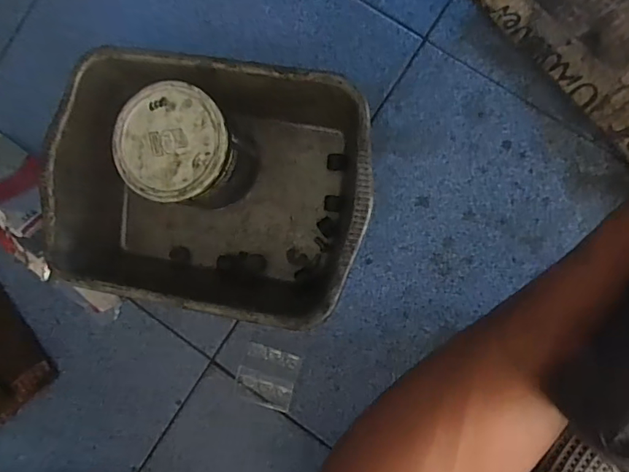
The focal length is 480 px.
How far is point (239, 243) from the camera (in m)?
0.405
